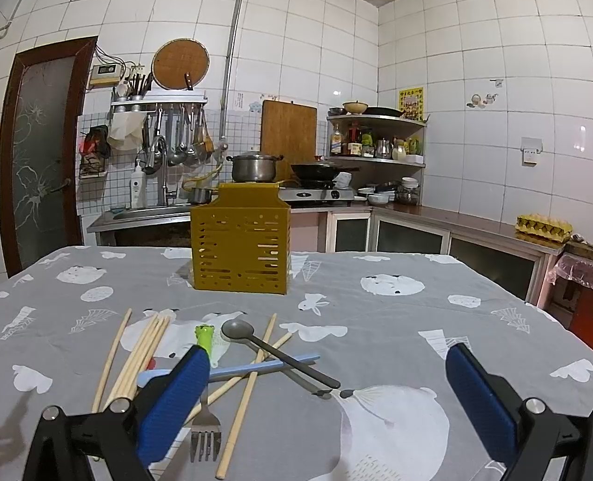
| the spot at pixel (272, 196) minus the spot at pixel (525, 316) depth | 164 millimetres. |
| distance camera to the spot at pixel (219, 165) | 1725 millimetres. |
| sensor-to-spot at pixel (439, 360) distance | 255 millimetres. |
